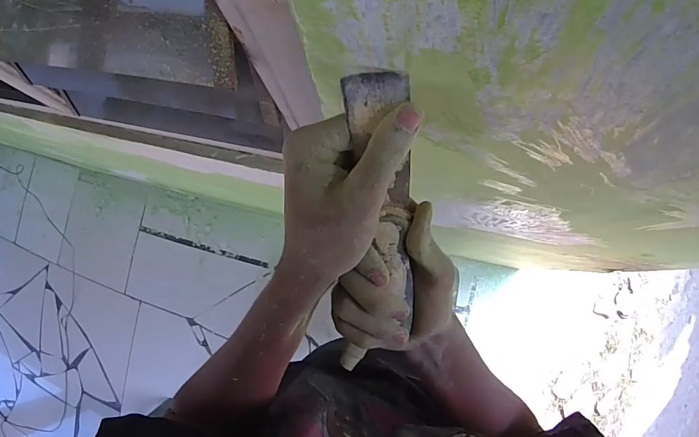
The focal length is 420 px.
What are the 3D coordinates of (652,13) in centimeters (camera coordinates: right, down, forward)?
(11.2, -6.8, 10.9)

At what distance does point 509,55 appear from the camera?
16.8 centimetres

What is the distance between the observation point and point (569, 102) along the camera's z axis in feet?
0.649

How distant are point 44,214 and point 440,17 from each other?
2687 mm

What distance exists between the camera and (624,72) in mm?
151

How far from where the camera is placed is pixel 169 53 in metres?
0.290

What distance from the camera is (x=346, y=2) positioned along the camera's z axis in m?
0.157

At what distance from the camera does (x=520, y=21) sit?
14.2cm

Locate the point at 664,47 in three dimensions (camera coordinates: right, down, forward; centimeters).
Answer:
(12.9, -6.2, 12.3)

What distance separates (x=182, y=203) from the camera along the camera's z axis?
2071 millimetres

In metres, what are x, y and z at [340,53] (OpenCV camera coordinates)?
(-0.003, -0.085, 0.206)

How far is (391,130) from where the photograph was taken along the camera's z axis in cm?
22.4

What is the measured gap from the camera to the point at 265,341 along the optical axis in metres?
0.294
